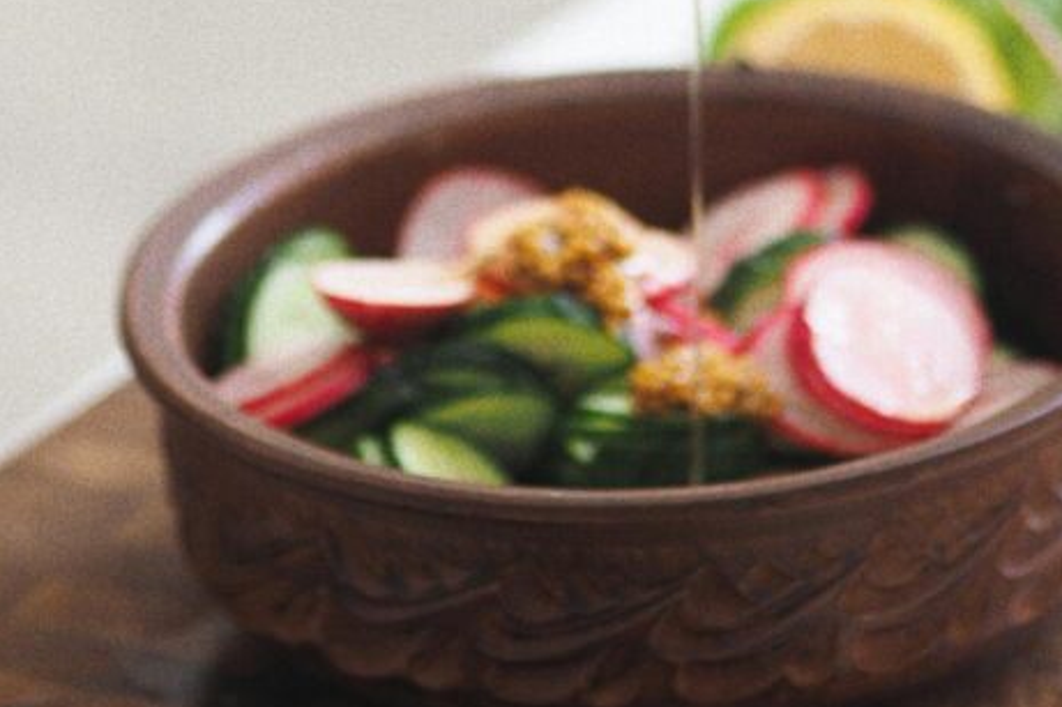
1. Estimate the physical length of the radish slice at column 885, row 263 from the picture. I need it in inches.
Approximately 1.4 in
2. Let me know the depth of the radish slice at column 885, row 263. I need it in inches.
Approximately 31.2 in
